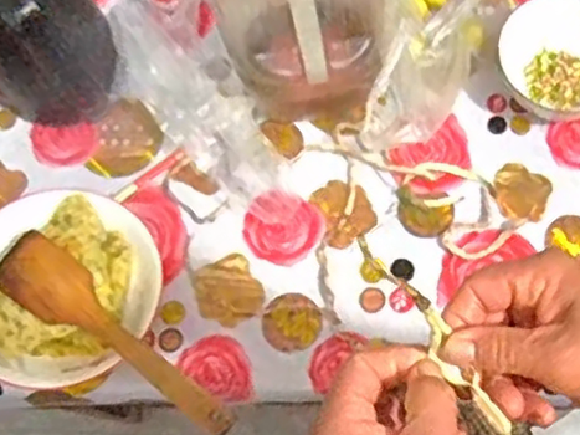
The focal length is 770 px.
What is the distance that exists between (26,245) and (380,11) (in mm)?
413

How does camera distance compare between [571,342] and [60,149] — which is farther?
[60,149]

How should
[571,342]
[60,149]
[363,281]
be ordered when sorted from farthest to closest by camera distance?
[60,149] > [363,281] > [571,342]

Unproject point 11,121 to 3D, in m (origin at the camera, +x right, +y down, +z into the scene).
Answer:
(-0.295, -0.100, 0.948)

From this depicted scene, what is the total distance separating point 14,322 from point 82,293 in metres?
0.070

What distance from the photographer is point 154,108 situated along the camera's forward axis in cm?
85.6

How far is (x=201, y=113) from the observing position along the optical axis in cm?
80.0

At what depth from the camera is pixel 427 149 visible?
0.850 meters

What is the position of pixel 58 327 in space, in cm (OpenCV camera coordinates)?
(-21.6, 11.0, 79.7)

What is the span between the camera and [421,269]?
0.802 metres

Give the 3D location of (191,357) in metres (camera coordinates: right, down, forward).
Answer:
(-0.095, 0.144, 0.807)

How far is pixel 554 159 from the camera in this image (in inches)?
32.37

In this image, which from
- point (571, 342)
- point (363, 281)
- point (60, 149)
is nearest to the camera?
point (571, 342)

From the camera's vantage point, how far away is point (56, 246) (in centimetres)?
80.2

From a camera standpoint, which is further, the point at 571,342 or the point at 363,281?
the point at 363,281

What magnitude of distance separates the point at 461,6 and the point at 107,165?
43.0cm

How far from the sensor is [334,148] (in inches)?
33.93

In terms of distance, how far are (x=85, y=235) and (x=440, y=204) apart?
361 mm

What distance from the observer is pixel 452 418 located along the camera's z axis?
12.66 inches

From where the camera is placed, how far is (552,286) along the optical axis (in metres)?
0.338

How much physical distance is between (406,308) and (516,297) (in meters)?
0.441

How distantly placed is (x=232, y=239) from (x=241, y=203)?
1.55 inches
